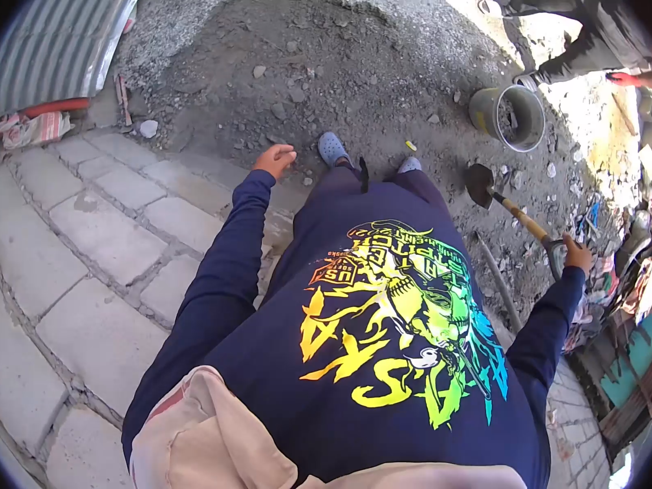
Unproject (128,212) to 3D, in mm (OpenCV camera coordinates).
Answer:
(-567, -96, 554)

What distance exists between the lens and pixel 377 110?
1.130 metres

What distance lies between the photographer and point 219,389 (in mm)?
109

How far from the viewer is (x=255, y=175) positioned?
0.504 m

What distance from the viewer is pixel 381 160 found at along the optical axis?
49.37 inches

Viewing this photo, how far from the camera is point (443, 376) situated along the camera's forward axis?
0.453 feet

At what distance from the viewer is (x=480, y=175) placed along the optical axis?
1.092 metres

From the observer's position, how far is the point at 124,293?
1.260 feet

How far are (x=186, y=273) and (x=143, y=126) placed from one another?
0.893m

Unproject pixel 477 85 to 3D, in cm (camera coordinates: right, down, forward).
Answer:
(75.8, -79.9, 89.3)

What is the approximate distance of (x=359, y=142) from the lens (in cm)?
123.1

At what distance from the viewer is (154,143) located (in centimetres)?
89.6

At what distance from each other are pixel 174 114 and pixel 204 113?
0.178 meters

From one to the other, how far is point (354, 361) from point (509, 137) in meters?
1.307

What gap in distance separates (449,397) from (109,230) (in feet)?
2.393

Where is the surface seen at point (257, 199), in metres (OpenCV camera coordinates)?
(-0.132, -0.087, 0.467)

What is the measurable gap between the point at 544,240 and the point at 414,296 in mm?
610

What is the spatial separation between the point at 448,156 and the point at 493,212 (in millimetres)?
506
